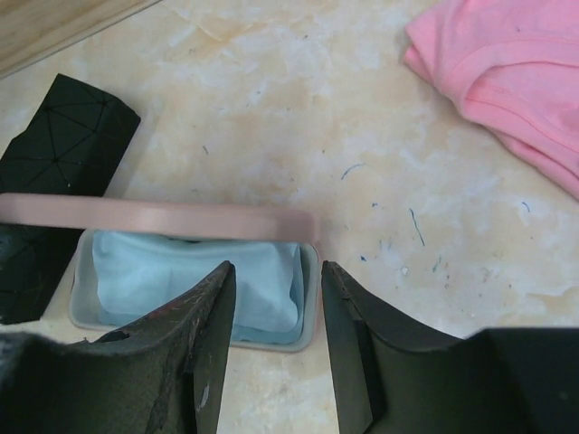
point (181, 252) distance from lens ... 21.7 cm.
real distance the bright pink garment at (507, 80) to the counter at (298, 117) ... 13.0 cm.
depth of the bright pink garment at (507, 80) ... 21.2 cm.
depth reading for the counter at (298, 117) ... 24.7 cm.
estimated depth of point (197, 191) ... 24.6 cm.
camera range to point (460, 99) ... 20.5 cm.
